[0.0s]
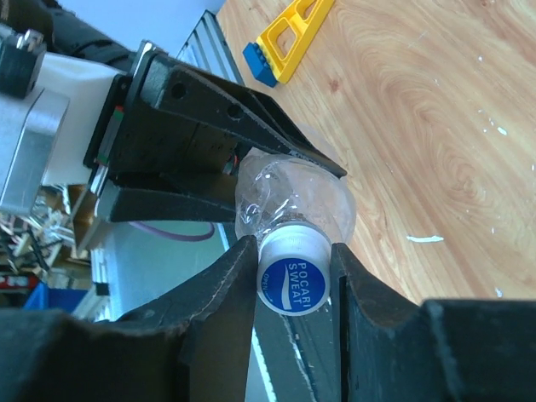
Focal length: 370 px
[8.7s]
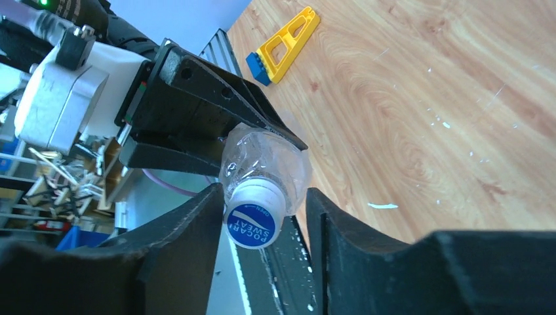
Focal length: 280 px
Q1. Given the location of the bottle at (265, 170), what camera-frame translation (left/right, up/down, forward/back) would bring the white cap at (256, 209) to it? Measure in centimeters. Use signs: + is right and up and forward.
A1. (0.3, 1.6, 4.3)

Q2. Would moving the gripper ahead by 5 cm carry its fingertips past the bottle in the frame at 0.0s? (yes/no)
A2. Yes

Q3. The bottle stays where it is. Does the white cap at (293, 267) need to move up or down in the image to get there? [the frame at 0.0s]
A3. up

